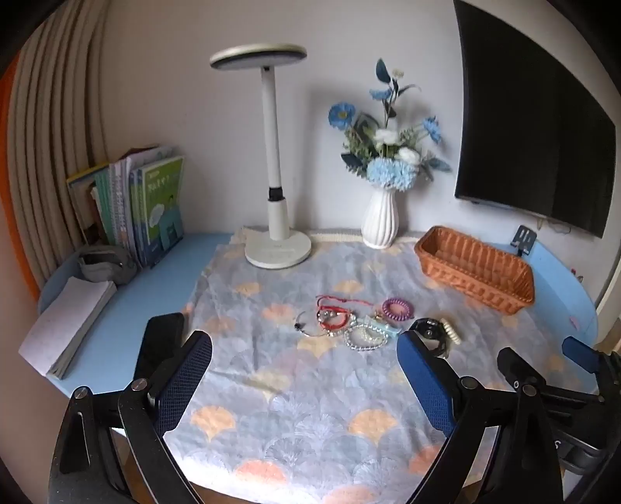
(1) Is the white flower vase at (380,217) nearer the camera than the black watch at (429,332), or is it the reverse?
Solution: The black watch.
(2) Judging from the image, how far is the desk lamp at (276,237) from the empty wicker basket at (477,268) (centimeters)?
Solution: 51.6 cm.
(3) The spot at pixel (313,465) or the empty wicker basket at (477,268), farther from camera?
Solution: The empty wicker basket at (477,268).
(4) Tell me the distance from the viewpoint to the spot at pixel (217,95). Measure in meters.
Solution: 0.477 m.
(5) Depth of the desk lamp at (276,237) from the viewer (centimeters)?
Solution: 58.6 cm.
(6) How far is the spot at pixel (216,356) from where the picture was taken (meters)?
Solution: 0.326 m.
